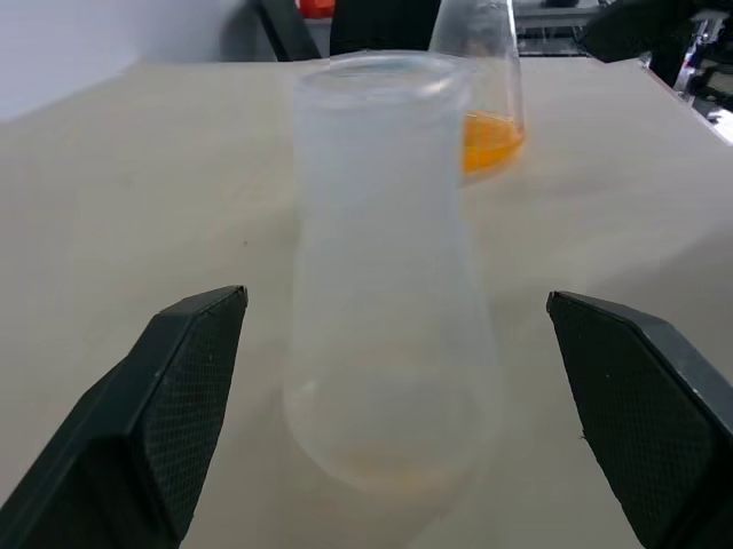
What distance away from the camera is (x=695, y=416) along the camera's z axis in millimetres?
59

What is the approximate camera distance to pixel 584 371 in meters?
0.086

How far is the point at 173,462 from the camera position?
64 millimetres

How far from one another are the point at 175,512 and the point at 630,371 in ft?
0.238

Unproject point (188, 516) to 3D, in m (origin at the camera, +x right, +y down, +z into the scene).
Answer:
(-0.028, 0.037, 0.069)

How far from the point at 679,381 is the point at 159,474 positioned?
73 millimetres

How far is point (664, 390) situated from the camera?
0.064 metres

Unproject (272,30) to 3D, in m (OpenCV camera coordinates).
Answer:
(-0.196, -0.511, 0.927)

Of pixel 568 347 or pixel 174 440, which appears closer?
pixel 174 440

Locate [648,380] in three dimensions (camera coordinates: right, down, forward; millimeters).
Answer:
(42, 16, 67)

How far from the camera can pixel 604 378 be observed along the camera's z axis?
3.10 inches

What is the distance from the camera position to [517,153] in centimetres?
37.0

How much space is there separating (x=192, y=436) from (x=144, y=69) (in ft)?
3.034

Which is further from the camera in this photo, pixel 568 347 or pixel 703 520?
pixel 568 347

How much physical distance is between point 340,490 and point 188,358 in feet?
0.332

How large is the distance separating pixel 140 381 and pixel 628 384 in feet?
0.241

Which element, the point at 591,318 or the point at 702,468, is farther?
the point at 591,318

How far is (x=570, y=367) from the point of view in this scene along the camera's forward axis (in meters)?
0.092

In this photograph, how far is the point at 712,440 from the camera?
57mm

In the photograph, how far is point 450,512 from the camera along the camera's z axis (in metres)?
0.142
